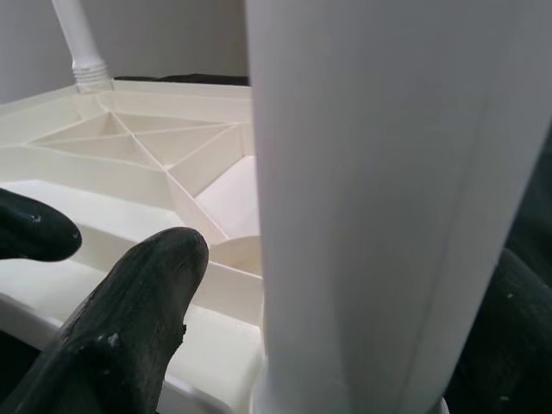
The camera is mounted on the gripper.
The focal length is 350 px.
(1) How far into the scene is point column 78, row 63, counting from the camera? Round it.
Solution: 16 inches or so.
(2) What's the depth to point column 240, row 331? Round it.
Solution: Estimated at 6 inches.
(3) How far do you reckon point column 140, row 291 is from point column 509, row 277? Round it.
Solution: I get 3 inches.
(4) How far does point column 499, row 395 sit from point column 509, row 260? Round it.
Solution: Close to 1 inch.
